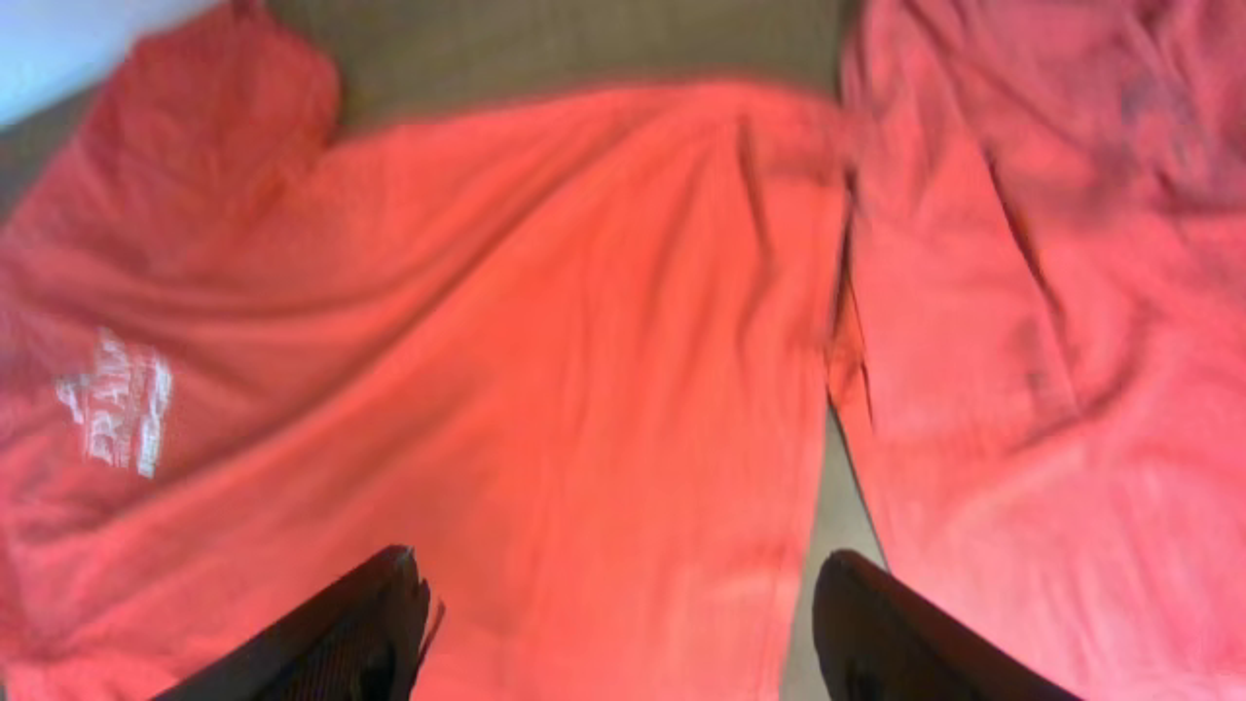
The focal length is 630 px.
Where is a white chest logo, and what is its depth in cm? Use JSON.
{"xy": [113, 398], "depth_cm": 49.8}
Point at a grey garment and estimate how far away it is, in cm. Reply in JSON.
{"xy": [464, 55], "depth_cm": 43.9}
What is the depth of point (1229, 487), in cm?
35.8
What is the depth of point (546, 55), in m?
0.427
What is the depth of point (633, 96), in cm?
41.6
